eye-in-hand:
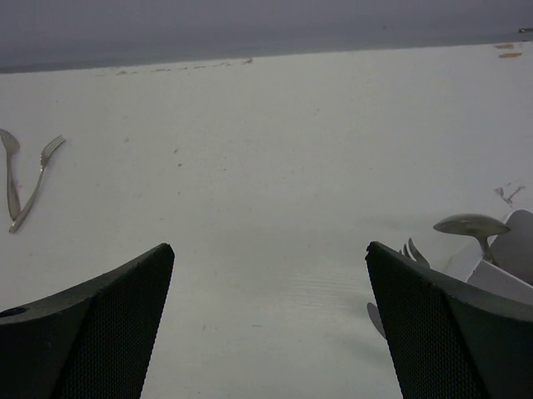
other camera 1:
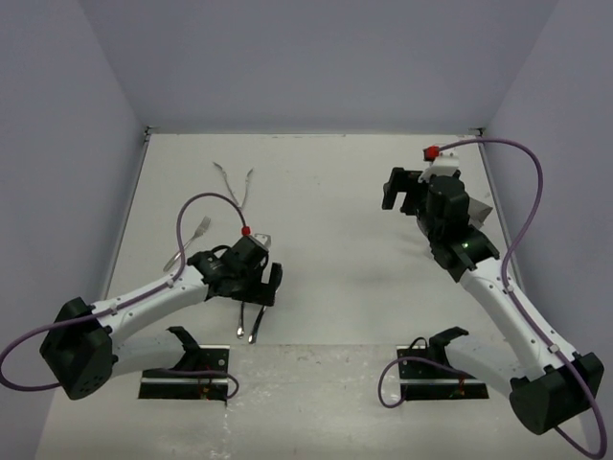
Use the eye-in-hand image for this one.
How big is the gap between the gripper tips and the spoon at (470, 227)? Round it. 17 centimeters
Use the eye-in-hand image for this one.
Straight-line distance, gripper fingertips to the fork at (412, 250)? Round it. 29 centimeters
